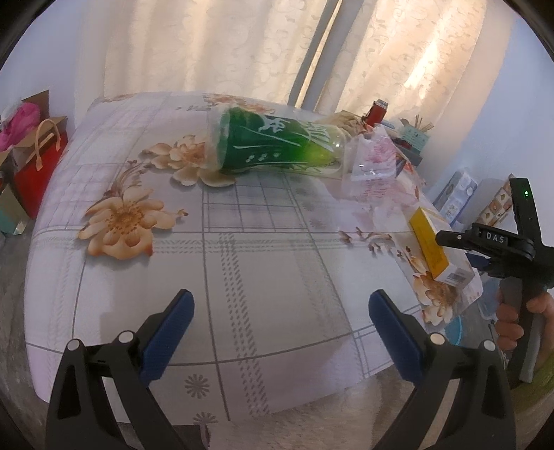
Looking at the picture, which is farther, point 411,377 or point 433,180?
point 433,180

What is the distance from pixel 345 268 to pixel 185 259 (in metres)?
0.138

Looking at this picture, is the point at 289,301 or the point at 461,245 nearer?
the point at 289,301

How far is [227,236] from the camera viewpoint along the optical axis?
0.586ft

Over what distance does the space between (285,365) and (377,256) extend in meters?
0.154

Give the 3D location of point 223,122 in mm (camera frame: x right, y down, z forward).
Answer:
(-53, -104, 198)

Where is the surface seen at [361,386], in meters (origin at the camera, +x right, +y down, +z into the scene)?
(0.062, 0.117, 0.118)

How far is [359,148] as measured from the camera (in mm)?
230

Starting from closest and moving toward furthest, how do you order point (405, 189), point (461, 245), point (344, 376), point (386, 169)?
1. point (344, 376)
2. point (461, 245)
3. point (386, 169)
4. point (405, 189)

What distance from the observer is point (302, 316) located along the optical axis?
14.7 cm

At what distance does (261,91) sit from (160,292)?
112.6 centimetres

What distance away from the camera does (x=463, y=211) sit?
1.162 meters

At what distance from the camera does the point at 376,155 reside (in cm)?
23.3

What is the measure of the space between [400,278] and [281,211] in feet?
0.488

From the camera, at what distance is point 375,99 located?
3.709 feet

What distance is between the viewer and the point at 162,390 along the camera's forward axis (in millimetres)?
85

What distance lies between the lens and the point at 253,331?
130 mm

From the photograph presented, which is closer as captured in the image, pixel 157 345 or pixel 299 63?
pixel 157 345

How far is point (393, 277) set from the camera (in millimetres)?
202

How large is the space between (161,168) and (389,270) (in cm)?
27.6

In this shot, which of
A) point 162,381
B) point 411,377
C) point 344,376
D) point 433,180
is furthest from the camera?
point 433,180

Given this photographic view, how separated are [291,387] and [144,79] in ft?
4.139

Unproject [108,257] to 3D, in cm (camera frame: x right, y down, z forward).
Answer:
(-12.9, 2.3, 12.8)
